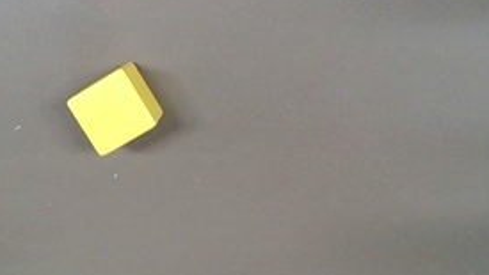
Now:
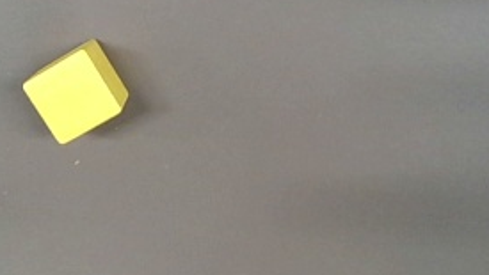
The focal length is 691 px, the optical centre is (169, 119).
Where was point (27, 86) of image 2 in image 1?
[71, 104]
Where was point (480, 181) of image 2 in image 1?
out of view
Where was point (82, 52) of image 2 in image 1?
[122, 73]
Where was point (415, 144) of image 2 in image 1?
[431, 157]
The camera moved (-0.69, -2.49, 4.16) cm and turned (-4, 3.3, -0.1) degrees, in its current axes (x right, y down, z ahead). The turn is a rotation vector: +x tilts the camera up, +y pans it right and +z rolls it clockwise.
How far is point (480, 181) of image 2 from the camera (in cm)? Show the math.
Match in image 1: out of view, so can't triangulate
Depth by eye: about 49.4 cm
